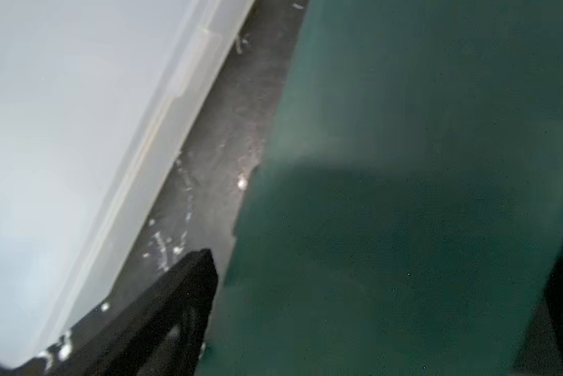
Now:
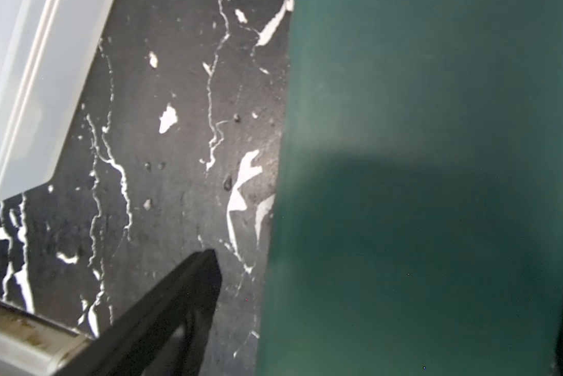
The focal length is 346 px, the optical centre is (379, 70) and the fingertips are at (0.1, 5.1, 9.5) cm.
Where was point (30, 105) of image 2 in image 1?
[107, 240]
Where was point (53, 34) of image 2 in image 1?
[141, 168]
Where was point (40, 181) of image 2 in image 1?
[97, 303]
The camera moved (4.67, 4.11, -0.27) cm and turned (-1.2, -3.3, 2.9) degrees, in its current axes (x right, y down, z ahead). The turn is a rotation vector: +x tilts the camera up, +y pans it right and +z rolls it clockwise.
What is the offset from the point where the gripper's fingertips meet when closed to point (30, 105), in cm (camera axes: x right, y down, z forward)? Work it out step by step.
Same point in image 1: (107, 240)
Lens distortion: small
Without the rotation = (107, 240) rotated by (1.2, 3.3, -2.9) degrees = (149, 237)
Shift in y = 237 - 105 = 132 px
Pixels from centre = 237 - 70 = 167 px
Depth = (focal length · move down - pixels from centre · move ahead) / shift = (346 · 4.11 - 167 · (-0.27)) / 132 = (1422.06 - (-45.09)) / 132 = 1467.15 / 132 = 11.1 cm
Right of the camera = (x - centre x) · depth / focal length = (30 - 379) · 11.1 / 346 = -11.2 cm
Down from the camera = (y - centre y) · depth / focal length = (105 - 70) · 11.1 / 346 = 1.1 cm
From the fingertips = (right, down, depth) - fingertips = (-11.2, 1.1, 11.1) - (0.1, 5.1, 9.5) = (-11.3, -4.0, 1.6) cm
Between the fingers? no
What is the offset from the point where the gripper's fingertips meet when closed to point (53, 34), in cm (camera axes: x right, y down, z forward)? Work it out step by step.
Same point in image 1: (141, 168)
Lens distortion: small
Without the rotation = (141, 168) rotated by (1.2, 3.3, -2.9) degrees = (175, 168)
Shift in y = 168 - 34 = 134 px
Pixels from centre = 168 - 70 = 98 px
Depth = (focal length · move down - pixels from centre · move ahead) / shift = (346 · 4.11 - 98 · (-0.27)) / 134 = (1422.06 - (-26.46)) / 134 = 1448.52 / 134 = 10.8 cm
Right of the camera = (x - centre x) · depth / focal length = (53 - 379) · 10.8 / 346 = -10.2 cm
Down from the camera = (y - centre y) · depth / focal length = (34 - 70) · 10.8 / 346 = -1.1 cm
From the fingertips = (right, down, depth) - fingertips = (-10.2, -1.1, 10.8) - (0.1, 5.1, 9.5) = (-10.3, -6.2, 1.3) cm
Between the fingers? no
